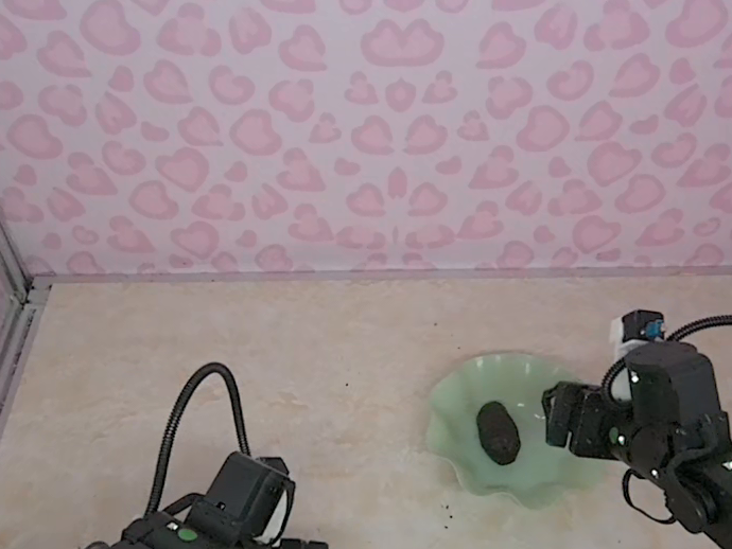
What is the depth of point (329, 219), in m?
1.20
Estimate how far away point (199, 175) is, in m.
1.12
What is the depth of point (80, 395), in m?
1.10
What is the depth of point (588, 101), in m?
1.04
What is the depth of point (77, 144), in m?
1.08
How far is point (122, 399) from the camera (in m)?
1.09
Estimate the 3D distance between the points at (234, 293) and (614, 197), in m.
0.58
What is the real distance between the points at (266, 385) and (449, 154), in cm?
41.0
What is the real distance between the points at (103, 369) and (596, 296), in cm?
74.3
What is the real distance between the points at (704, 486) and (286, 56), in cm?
71.0
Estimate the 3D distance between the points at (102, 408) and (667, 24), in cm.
87.9
